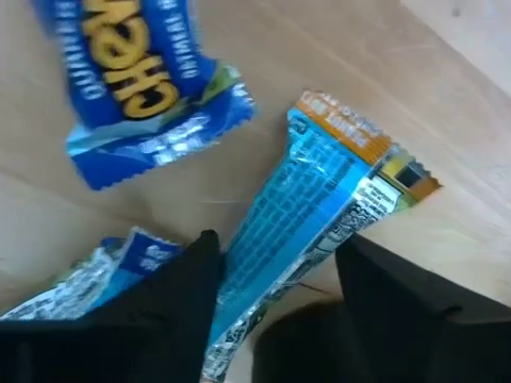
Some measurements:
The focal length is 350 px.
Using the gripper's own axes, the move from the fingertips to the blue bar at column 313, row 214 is 4 mm to the right, 20 mm up and 16 mm back.
